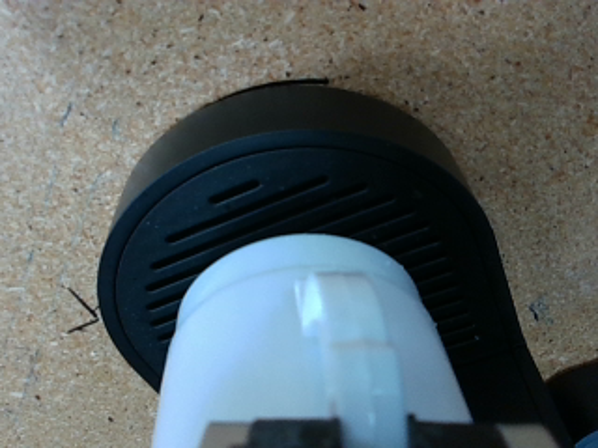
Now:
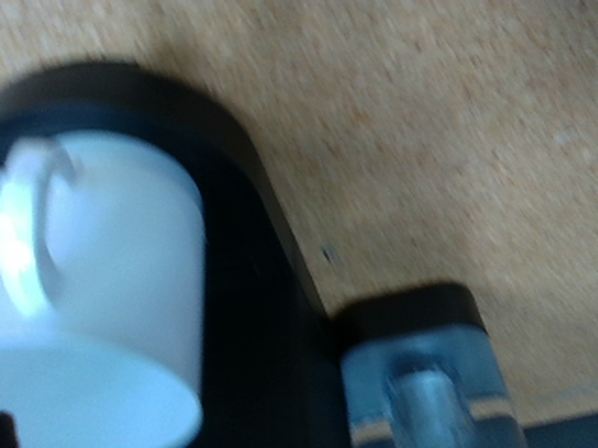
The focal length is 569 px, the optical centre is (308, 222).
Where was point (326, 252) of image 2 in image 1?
[534, 310]
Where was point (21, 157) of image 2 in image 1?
moved
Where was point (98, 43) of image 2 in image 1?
[283, 60]
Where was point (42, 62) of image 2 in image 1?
[217, 92]
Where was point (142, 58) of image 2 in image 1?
[334, 75]
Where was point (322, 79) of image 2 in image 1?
[552, 77]
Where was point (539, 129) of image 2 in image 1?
out of view
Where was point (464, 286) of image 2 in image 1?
out of view
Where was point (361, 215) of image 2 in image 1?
[584, 257]
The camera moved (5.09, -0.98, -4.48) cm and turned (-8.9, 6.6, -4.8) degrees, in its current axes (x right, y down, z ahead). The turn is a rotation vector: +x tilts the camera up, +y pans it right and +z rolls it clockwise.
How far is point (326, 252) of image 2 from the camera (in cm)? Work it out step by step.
In image 1: (534, 310)
Lens distortion: small
With the camera's turn undone = (534, 310) rotated by (8.9, -6.6, 4.8) degrees = (455, 234)
Disparity in x = 455 − 326 = 129 px
Pixels from centre = 455 − 308 = 147 px
Depth = (focal length × move right − pixels from centre × move ahead) ÷ disparity = (569 × 5.09 − 147 × (-4.48)) ÷ 129 = (2896.21 − (-658.56)) ÷ 129 = 3554.77 ÷ 129 = 27.6 cm
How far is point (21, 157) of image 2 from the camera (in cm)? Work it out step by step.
In image 1: it moved, so can't triangulate
Depth by eye ≈ 12.5 cm
